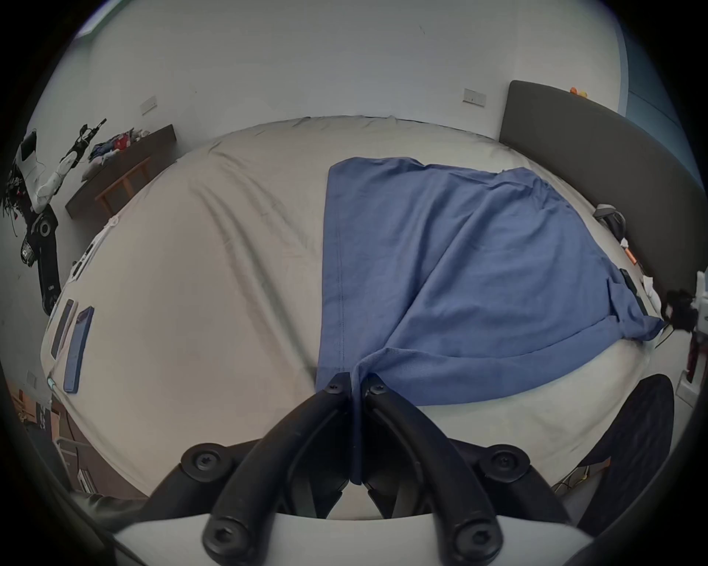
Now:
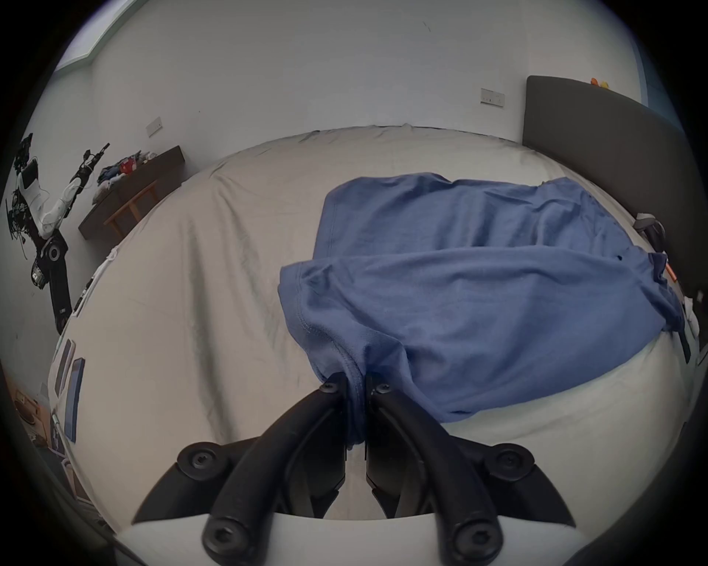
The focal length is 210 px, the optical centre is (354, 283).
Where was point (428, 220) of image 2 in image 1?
[405, 187]
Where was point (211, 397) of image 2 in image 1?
[255, 285]
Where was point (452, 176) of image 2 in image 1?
[426, 161]
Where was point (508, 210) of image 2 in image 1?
[466, 187]
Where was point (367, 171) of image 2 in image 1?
[358, 154]
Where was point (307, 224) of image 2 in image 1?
[316, 186]
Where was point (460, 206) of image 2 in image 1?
[428, 182]
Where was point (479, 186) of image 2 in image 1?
[447, 169]
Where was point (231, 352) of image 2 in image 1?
[271, 257]
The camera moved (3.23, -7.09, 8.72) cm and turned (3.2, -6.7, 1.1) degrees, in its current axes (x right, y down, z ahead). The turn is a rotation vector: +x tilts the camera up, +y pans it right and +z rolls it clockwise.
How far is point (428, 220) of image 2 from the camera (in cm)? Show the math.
Match in image 1: (405, 187)
Lens distortion: too large to triangulate
Estimated depth ≈ 22.9 cm
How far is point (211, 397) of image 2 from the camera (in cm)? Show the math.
Match in image 1: (255, 285)
Lens distortion: too large to triangulate
Estimated depth ≈ 11.8 cm
